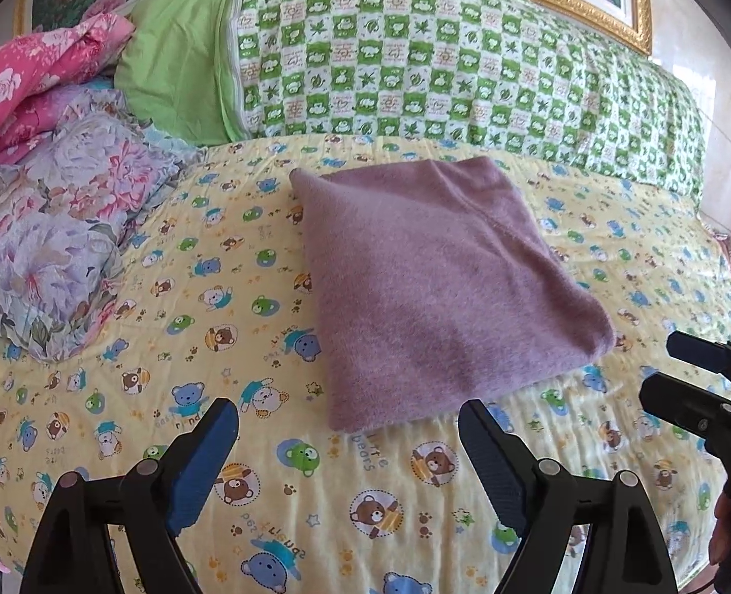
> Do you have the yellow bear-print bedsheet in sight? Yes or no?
Yes
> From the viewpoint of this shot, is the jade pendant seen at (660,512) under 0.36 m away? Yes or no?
I don't see the jade pendant anywhere in the frame.
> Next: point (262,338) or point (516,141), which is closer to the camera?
Point (262,338)
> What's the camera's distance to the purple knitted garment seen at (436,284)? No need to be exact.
About 0.22 m
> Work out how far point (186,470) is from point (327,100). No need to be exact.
About 0.55 m
